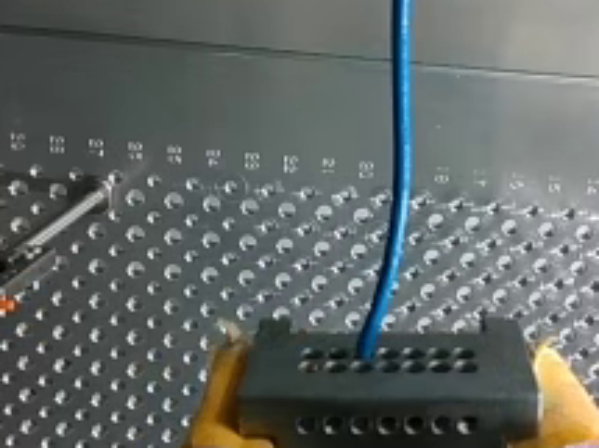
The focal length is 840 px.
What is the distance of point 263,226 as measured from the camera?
45.3 cm

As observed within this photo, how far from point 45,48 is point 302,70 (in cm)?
12.7

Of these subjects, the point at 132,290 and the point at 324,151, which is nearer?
the point at 324,151

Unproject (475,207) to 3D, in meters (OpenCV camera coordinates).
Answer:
(0.093, -0.009, 0.439)

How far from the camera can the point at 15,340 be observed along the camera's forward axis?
1.572ft

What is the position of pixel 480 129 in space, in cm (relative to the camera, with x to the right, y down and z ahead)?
(9.3, -4.9, 42.8)

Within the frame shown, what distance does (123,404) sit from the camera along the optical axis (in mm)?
485

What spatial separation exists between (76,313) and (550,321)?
0.262 m

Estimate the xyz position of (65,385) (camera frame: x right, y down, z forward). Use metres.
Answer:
(-0.131, 0.091, 0.484)

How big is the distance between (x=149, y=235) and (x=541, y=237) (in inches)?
8.28

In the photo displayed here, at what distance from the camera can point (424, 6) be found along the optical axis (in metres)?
0.414

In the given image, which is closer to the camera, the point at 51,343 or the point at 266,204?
the point at 266,204

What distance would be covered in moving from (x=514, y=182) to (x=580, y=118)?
47mm

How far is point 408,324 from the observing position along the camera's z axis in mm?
461

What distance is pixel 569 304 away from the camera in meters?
0.453

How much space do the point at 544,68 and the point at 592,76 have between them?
2.5 centimetres

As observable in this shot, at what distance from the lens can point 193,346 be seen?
472 millimetres

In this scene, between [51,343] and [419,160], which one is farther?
[51,343]

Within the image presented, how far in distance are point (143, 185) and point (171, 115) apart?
0.040 meters

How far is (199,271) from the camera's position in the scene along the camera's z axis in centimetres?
46.1

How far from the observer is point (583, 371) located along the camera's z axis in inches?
18.09
